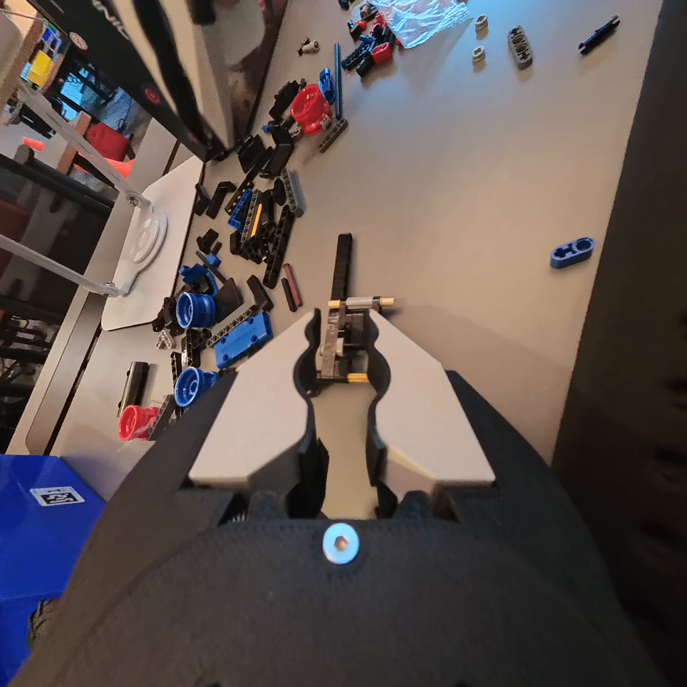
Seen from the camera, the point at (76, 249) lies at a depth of 110.7 centimetres.
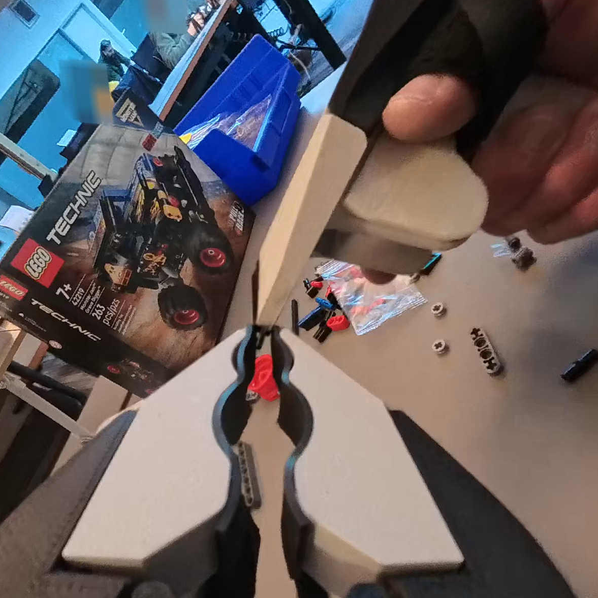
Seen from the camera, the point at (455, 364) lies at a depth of 22.5 centimetres.
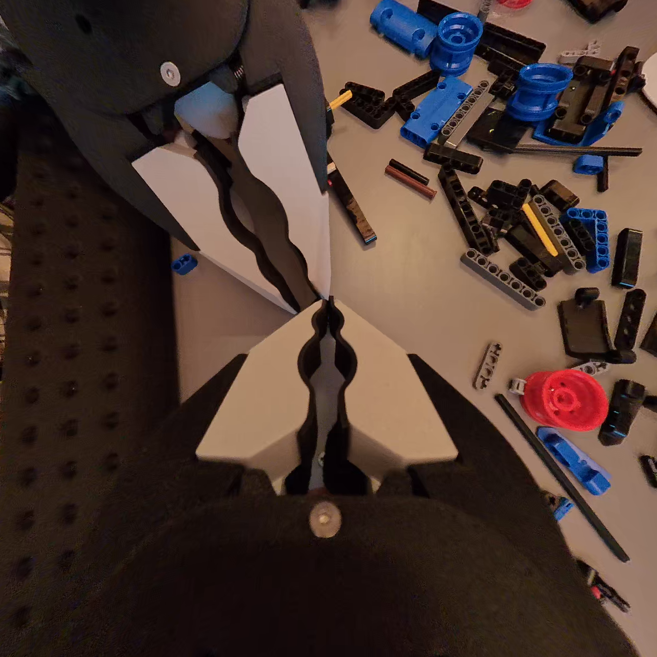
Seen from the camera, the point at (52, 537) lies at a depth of 14.1 centimetres.
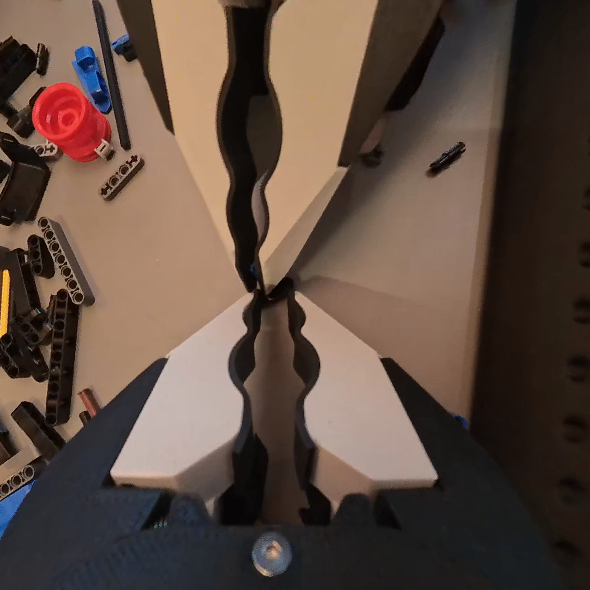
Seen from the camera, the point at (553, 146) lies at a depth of 14.2 centimetres.
